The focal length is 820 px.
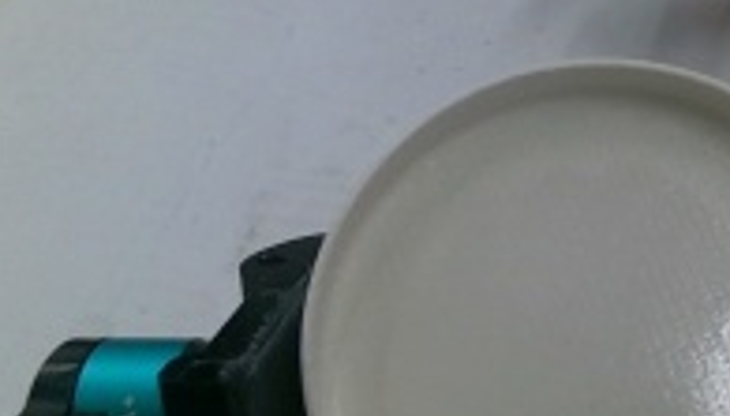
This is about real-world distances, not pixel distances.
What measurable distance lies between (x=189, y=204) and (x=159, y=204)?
14 mm

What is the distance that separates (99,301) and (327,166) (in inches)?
4.56

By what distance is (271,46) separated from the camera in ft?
1.538

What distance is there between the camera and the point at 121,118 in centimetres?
43.9

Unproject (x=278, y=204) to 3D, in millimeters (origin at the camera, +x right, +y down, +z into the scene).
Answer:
(-37, -1, 384)

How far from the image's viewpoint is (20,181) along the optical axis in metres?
0.414

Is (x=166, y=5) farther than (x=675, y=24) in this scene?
Yes

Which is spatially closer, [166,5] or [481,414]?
[481,414]

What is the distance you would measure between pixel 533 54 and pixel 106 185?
224 mm

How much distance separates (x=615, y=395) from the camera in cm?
7.2

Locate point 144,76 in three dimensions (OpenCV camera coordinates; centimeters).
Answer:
(-11.3, -6.7, 46.2)

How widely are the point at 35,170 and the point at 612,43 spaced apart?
11.76 inches

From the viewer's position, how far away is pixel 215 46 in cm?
47.4

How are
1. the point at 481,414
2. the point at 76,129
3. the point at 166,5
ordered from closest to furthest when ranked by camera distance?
1. the point at 481,414
2. the point at 76,129
3. the point at 166,5

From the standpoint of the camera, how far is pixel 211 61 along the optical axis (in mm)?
465

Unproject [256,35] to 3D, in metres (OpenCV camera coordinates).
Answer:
(-0.057, -0.094, 0.477)

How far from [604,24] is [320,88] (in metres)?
0.163

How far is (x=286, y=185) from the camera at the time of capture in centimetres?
39.1

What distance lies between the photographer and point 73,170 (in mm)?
416

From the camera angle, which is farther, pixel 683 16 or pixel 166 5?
pixel 166 5

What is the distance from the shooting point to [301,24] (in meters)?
0.481

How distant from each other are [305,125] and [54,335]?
15.0 cm

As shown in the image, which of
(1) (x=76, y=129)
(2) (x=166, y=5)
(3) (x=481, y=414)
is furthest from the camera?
(2) (x=166, y=5)
